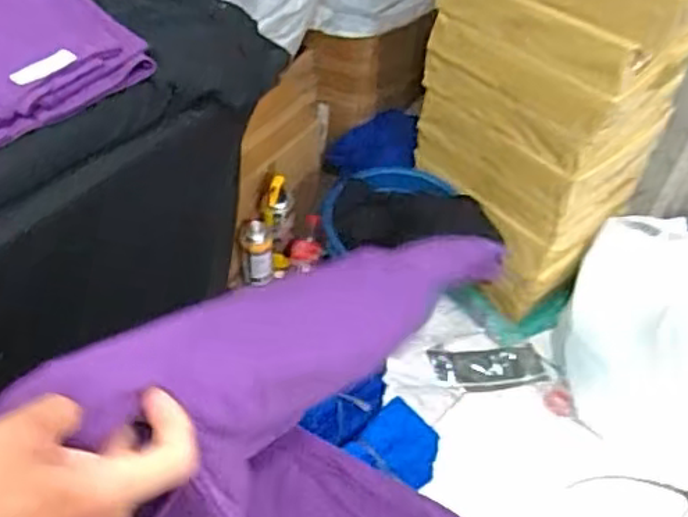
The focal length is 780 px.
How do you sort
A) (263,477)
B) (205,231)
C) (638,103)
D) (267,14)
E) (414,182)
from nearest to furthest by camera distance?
(205,231), (263,477), (267,14), (638,103), (414,182)

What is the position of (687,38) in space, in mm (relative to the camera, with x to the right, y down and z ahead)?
(507, -334, 1253)

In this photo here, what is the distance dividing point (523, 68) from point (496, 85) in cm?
6.5

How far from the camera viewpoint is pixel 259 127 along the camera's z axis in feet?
4.617

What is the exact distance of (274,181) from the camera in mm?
1452

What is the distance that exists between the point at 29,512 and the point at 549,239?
1203 mm

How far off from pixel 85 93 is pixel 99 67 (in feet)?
0.103

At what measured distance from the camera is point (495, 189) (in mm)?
1428

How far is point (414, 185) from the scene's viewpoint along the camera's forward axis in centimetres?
151.4

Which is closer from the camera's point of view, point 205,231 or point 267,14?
point 205,231

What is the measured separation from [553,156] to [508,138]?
0.275 feet

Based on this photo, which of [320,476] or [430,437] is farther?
[430,437]

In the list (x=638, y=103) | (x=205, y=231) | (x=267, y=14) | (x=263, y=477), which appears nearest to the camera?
(x=205, y=231)

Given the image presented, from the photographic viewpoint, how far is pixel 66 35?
0.760m

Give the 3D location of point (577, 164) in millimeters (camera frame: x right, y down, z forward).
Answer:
(352, -147, 1265)

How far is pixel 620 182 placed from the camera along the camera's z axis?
146.8 centimetres

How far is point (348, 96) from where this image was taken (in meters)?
1.571

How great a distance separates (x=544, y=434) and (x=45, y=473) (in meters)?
1.206

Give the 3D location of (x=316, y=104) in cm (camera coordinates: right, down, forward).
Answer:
(-5.8, -29.9, 150.8)

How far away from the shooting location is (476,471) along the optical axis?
1.407 meters

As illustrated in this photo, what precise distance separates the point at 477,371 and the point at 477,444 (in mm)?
156

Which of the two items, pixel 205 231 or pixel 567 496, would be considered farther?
pixel 567 496

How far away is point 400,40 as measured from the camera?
1.491 meters
